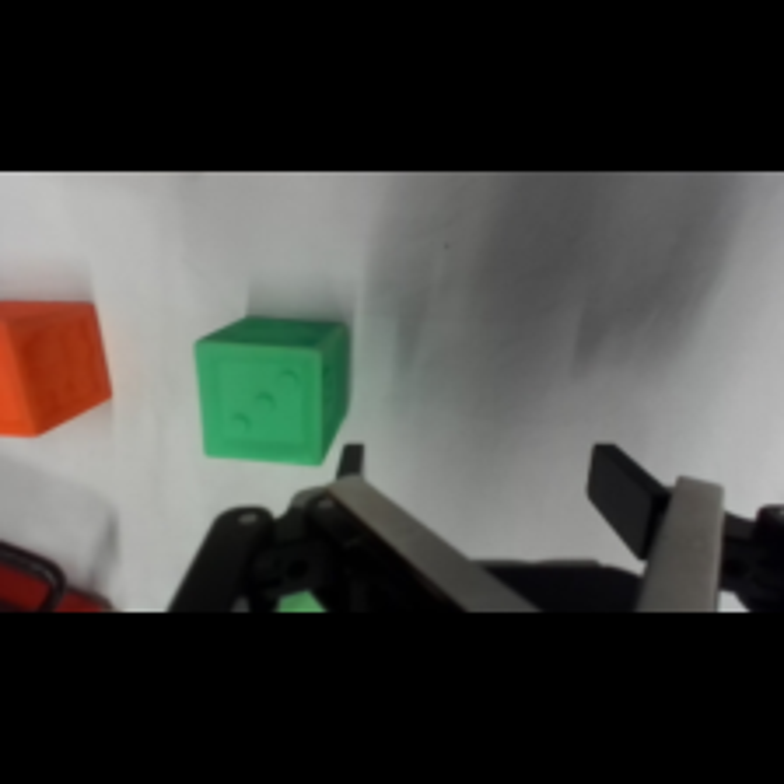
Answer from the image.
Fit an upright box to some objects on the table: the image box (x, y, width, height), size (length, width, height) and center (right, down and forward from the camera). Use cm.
1. green cube: [196, 318, 154, 148]; [5.7, 5.6, 5.3]; [-5.1, -0.4, 20.4] cm

